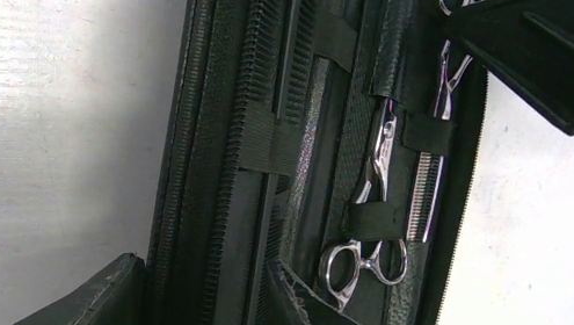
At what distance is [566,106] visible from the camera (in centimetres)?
21.3

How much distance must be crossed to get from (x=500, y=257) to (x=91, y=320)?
32.5 cm

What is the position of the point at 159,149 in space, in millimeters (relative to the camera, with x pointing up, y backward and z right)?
(5, -179, -47)

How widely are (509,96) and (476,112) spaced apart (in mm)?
73

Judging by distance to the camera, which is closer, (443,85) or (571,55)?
(571,55)

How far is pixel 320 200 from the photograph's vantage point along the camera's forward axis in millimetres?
217

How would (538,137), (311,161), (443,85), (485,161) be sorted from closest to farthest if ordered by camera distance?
(311,161) → (443,85) → (485,161) → (538,137)

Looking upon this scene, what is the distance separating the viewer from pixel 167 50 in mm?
179

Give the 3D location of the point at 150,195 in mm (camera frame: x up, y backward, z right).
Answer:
(-12, -178, -50)

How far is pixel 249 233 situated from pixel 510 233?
10.35 inches

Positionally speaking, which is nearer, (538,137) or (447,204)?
(447,204)

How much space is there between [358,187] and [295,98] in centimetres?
6.9

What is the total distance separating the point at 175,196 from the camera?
5.34 inches

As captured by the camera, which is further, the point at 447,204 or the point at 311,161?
the point at 447,204

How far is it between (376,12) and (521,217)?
211 millimetres

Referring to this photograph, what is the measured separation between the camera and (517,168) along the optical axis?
1.174 ft

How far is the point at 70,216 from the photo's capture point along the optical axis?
0.521ft

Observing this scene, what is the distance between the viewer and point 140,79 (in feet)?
0.57

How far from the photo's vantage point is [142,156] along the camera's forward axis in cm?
17.5

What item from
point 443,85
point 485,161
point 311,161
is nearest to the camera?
point 311,161

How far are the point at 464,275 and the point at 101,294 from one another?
0.28 m

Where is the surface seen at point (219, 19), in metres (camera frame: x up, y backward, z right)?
(0.039, -0.142, -0.019)

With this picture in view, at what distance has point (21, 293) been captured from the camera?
15.0 centimetres
